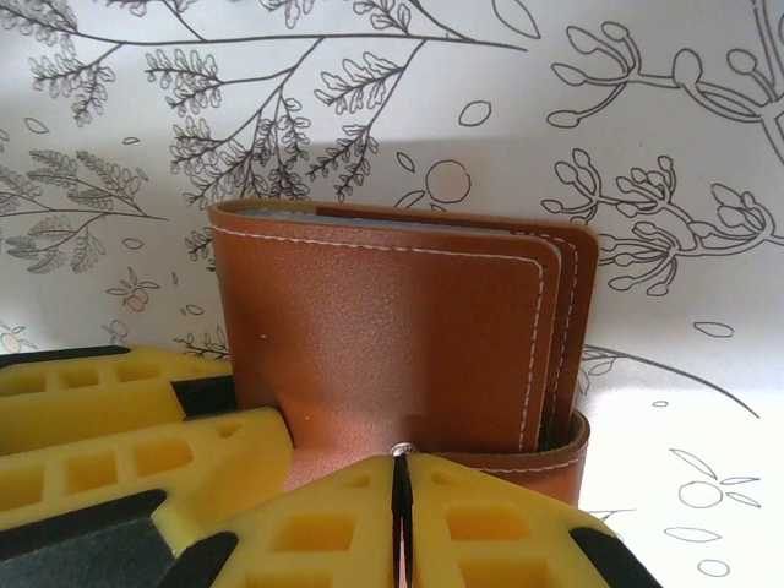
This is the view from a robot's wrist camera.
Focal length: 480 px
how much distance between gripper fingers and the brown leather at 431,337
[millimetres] roughly 28 mm
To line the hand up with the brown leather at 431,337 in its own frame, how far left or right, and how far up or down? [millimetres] 6 mm right, 25 mm up
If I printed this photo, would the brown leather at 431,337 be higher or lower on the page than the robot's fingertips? higher
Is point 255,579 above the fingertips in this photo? no
